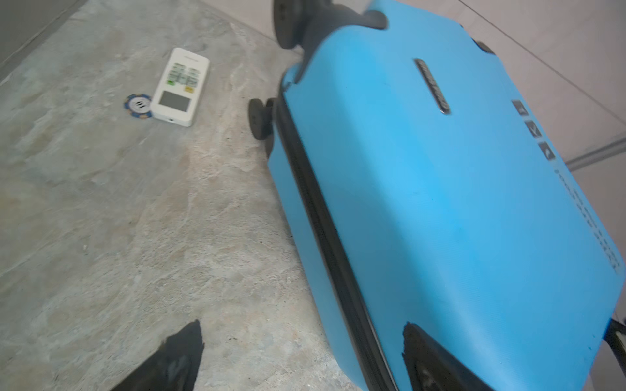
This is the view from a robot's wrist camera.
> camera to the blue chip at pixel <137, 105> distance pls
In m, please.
0.320m.
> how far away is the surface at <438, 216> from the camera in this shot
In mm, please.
139mm.
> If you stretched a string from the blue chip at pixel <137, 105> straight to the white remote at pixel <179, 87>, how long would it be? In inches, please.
2.5in.
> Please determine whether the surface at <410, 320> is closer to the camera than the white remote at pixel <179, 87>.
Yes.
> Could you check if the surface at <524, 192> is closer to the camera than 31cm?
Yes.
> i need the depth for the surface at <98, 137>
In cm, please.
28.8cm.
